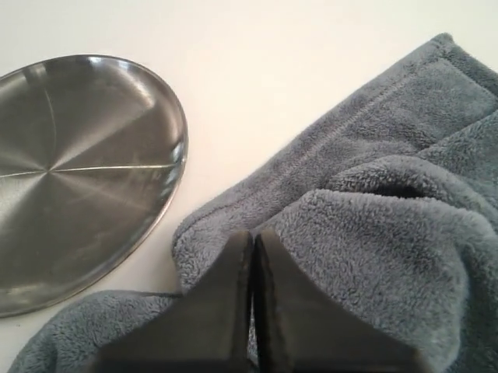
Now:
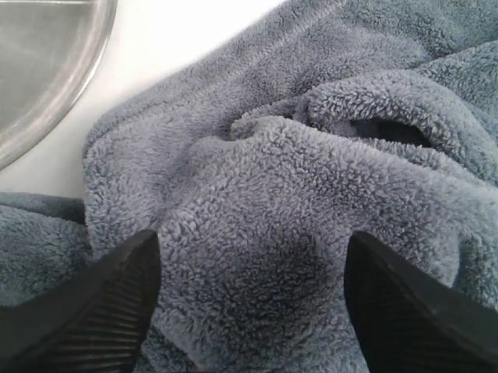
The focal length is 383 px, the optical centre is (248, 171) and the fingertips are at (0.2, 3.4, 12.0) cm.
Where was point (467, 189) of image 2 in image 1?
[449, 208]
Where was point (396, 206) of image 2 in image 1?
[402, 227]
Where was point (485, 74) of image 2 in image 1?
[462, 152]
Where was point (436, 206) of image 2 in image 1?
[429, 221]
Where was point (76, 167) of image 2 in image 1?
[161, 268]
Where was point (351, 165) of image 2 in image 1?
[365, 206]
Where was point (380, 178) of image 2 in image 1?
[386, 210]
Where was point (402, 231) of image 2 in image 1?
[412, 246]
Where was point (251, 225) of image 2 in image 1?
[303, 259]
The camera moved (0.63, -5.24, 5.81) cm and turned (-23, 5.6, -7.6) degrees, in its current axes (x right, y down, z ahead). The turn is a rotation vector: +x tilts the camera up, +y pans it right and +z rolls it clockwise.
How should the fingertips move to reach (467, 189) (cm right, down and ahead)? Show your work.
Same point in image 1: (449, 208)
Lens distortion: small
With the camera's turn undone = (449, 208) rotated by (23, -5.6, 7.6) degrees = (412, 77)
Shift in y = 77 - 189 = -112 px
Pixels from centre = 77 - 171 = -94 px
Depth = (focal length * move down - pixels from centre * move ahead) / shift = (383 * (-5.24) - (-94) * 5.81) / (-112) = (-2006.92 - (-546.14)) / (-112) = -1460.78 / (-112) = 13.0 cm
Right of the camera = (x - centre x) * depth / focal length = (467 - 248) * 13.0 / 383 = 7.4 cm
Down from the camera = (y - centre y) * depth / focal length = (189 - 171) * 13.0 / 383 = 0.6 cm
Offset = (right, down, depth) - fingertips = (7.4, 0.6, 13.0) - (0.2, 3.4, 12.0) = (7.2, -2.8, 1.0) cm
If I closed now, would that point be between the fingertips? no
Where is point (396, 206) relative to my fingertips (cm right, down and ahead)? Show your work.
Same point in image 1: (402, 227)
Lens distortion: small
With the camera's turn undone = (402, 227) rotated by (23, -5.6, 7.6) degrees = (363, 89)
Shift in y = 89 - 206 = -117 px
Pixels from centre = 89 - 171 = -82 px
Depth = (focal length * move down - pixels from centre * move ahead) / shift = (383 * (-5.24) - (-82) * 5.81) / (-117) = (-2006.92 - (-476.42)) / (-117) = -1530.5 / (-117) = 13.1 cm
Right of the camera = (x - centre x) * depth / focal length = (396 - 248) * 13.1 / 383 = 5.1 cm
Down from the camera = (y - centre y) * depth / focal length = (206 - 171) * 13.1 / 383 = 1.2 cm
Offset = (right, down, depth) - fingertips = (5.1, 1.2, 13.1) - (0.2, 3.4, 12.0) = (4.9, -2.2, 1.1) cm
If I closed now, would that point be between the fingertips? no
